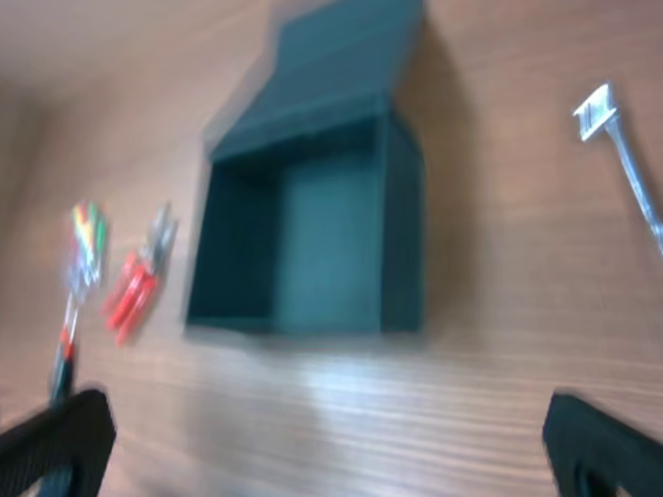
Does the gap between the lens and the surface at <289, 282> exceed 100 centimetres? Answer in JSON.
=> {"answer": false}
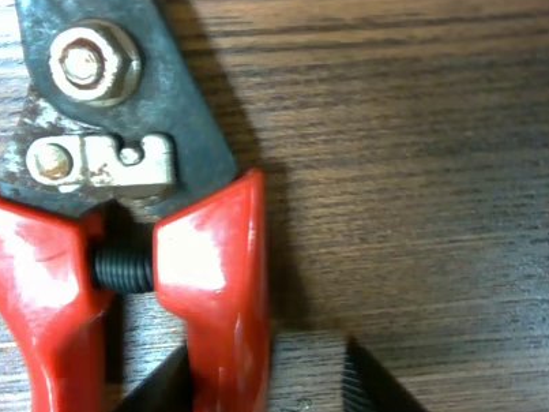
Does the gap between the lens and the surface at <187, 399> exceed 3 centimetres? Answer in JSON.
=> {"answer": true}
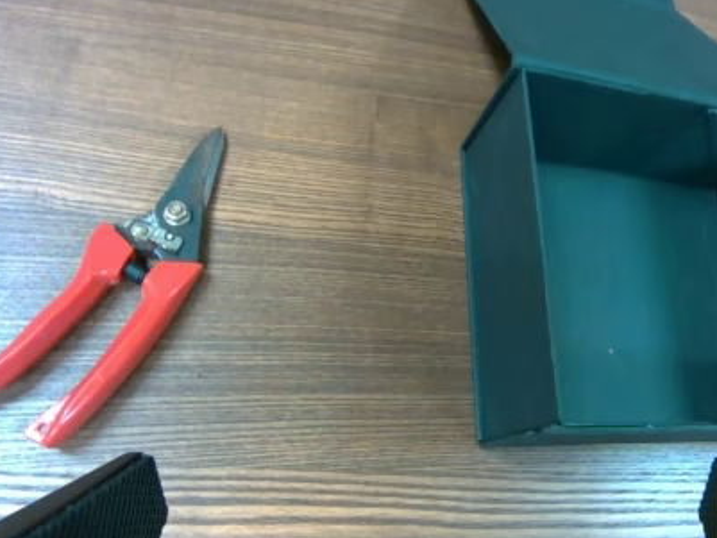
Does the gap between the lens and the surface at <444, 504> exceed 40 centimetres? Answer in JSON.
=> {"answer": false}
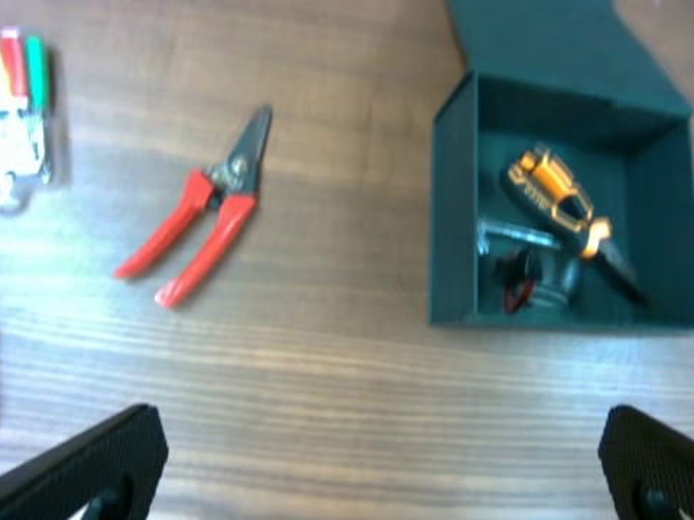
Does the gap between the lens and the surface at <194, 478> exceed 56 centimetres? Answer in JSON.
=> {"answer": false}
